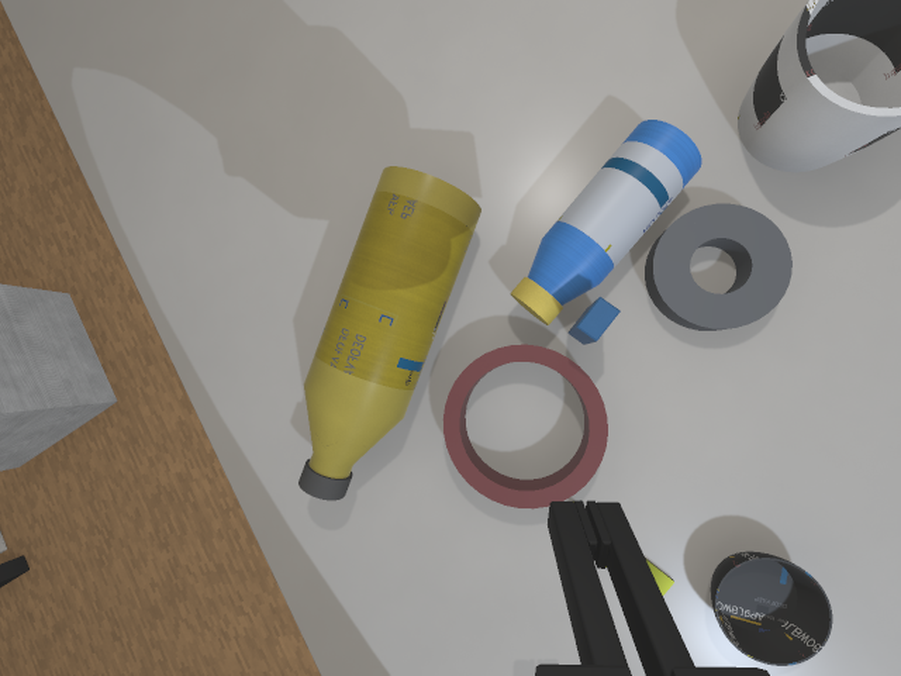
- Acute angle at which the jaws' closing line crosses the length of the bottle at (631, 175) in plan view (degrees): 50 degrees
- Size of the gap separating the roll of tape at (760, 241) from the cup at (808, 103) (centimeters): 3.3cm
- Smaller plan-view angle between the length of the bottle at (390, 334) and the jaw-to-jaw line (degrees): 69 degrees
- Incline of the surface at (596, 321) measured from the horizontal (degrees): 0 degrees
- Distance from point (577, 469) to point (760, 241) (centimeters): 16.4cm
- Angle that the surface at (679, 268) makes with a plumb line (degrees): 90 degrees
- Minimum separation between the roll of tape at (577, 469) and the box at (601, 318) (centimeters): 1.4cm
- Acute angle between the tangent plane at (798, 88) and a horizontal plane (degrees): 89 degrees
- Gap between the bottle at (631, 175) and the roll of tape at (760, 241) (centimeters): 0.8cm
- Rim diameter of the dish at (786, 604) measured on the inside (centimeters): 5.3cm
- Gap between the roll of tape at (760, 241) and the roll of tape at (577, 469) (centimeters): 6.0cm
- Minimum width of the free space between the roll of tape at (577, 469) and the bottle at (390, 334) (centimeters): 2.1cm
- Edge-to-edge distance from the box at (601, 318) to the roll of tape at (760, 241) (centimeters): 3.2cm
